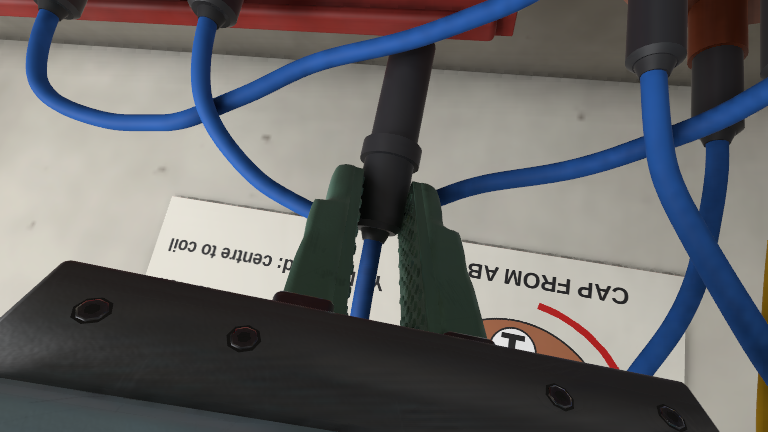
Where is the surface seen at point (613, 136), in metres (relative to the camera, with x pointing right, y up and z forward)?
(0.200, 0.069, 0.343)

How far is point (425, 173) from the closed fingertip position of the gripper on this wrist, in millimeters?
216

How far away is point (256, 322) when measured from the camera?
60 millimetres

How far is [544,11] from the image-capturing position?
0.298 metres

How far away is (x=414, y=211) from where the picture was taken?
0.429 ft

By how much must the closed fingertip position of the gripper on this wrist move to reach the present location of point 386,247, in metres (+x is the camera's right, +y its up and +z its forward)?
(0.003, -0.035, 0.194)

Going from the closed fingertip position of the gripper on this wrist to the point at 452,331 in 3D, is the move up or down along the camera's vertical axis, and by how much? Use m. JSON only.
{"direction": "down", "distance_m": 0.033}

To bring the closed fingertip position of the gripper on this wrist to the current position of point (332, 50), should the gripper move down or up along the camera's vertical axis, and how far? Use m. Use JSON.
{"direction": "up", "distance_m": 0.056}

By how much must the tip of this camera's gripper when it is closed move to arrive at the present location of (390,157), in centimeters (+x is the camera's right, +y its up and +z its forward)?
(0.3, 1.4, -1.0)

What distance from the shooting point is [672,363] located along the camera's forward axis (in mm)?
288

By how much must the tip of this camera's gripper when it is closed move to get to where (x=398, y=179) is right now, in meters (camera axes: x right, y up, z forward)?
(0.006, 0.006, -0.011)

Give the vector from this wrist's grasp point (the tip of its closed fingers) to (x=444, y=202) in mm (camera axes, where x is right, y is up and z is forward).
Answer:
(25, -2, 4)

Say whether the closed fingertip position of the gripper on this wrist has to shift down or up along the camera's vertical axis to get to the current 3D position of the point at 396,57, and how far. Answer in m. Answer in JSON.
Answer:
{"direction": "up", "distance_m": 0.054}

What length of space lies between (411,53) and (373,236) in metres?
0.073

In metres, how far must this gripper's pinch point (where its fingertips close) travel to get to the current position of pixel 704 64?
0.137

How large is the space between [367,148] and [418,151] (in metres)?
0.019

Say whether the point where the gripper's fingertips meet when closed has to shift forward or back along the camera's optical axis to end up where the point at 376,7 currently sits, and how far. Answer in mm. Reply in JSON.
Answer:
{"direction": "forward", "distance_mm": 31}

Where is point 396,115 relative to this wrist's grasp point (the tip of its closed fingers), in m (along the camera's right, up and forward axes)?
(0.006, 0.030, -0.006)

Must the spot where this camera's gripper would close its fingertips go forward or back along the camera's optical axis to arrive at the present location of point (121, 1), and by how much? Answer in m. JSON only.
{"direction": "forward", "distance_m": 0.058}

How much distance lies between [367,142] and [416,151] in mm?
18
